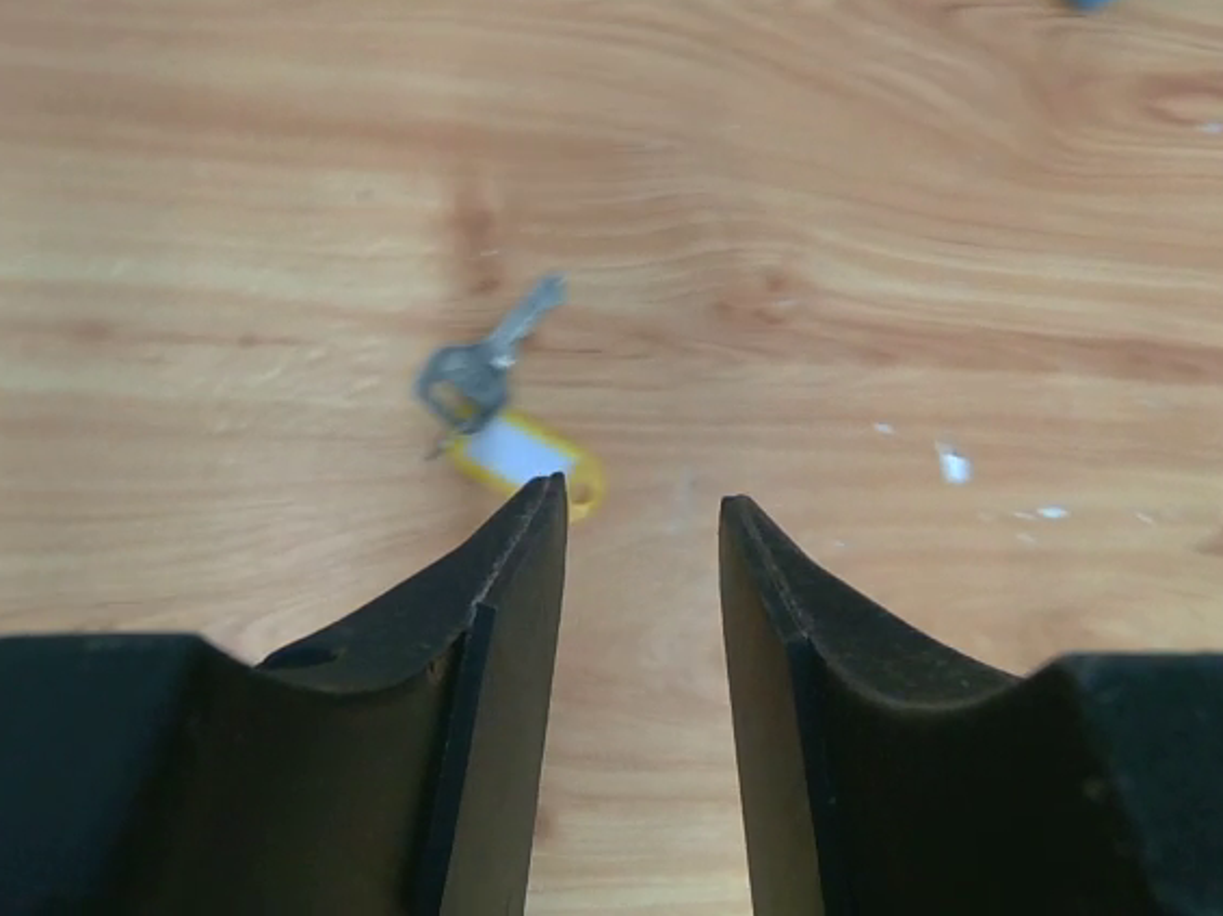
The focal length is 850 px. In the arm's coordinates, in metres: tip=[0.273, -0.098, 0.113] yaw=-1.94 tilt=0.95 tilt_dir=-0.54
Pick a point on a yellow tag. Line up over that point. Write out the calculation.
Yellow tag: pixel (509, 451)
Going straight down, the gripper lands at: (561, 484)
Error right in the picture ≈ -0.015 m
Error up in the picture ≈ 0.009 m
Picture right, in the arm's axes = (cos(yaw), sin(yaw)) = (cos(-1.94), sin(-1.94)) = (-0.361, -0.933)
Picture up, in the arm's axes = (-sin(yaw), cos(yaw)) = (0.933, -0.361)
Move = error right * picture right + error up * picture up = -0.015 * (-0.361, -0.933) + 0.009 * (0.933, -0.361) = (0.014, 0.011) m
Goal = tip + move = (0.273, -0.098) + (0.014, 0.011) = (0.287, -0.087) m
Length of the move = sqrt(0.014^2 + 0.011^2) = 0.018 m
Lined up before moving (within 0.02 m)? 0.018 < 0.02, so yes
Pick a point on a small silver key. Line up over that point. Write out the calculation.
Small silver key: pixel (462, 384)
Going straight down, the gripper lands at: (561, 484)
Error right in the picture ≈ -0.030 m
Error up in the picture ≈ 0.027 m
Picture right, in the arm's axes = (cos(yaw), sin(yaw)) = (cos(-1.94), sin(-1.94)) = (-0.361, -0.933)
Picture up, in the arm's axes = (-sin(yaw), cos(yaw)) = (0.933, -0.361)
Move = error right * picture right + error up * picture up = -0.030 * (-0.361, -0.933) + 0.027 * (0.933, -0.361) = (0.036, 0.018) m
Goal = tip + move = (0.273, -0.098) + (0.036, 0.018) = (0.309, -0.080) m
Length of the move = sqrt(0.036^2 + 0.018^2) = 0.040 m
Lined up before moving (within 0.02 m)? 0.040 >= 0.02, so no
